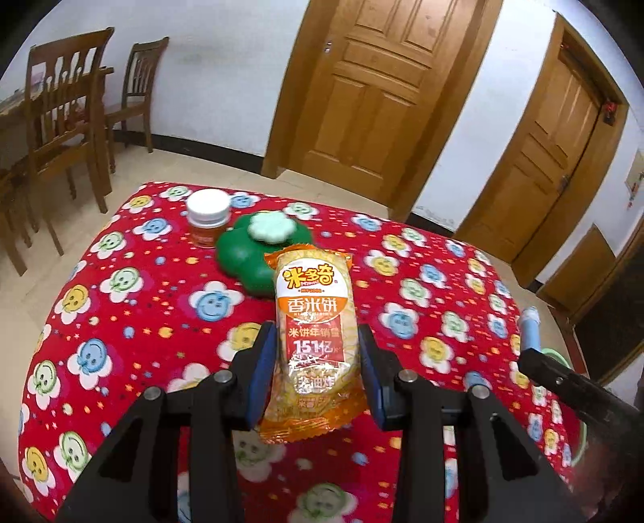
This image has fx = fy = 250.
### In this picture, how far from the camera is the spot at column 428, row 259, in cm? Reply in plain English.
The spot at column 428, row 259 sits 30.3 cm from the camera.

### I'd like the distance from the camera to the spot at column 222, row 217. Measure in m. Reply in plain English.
The spot at column 222, row 217 appears at a camera distance of 0.202 m.

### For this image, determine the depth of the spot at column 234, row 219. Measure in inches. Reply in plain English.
The spot at column 234, row 219 lies at roughly 9.9 in from the camera.

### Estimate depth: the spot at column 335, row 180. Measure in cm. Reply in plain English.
From the lens, the spot at column 335, row 180 is about 165.5 cm away.

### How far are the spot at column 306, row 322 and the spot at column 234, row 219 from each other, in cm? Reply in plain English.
As the crow flies, the spot at column 306, row 322 to the spot at column 234, row 219 is 18.3 cm.

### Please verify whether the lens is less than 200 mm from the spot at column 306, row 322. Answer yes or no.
Yes

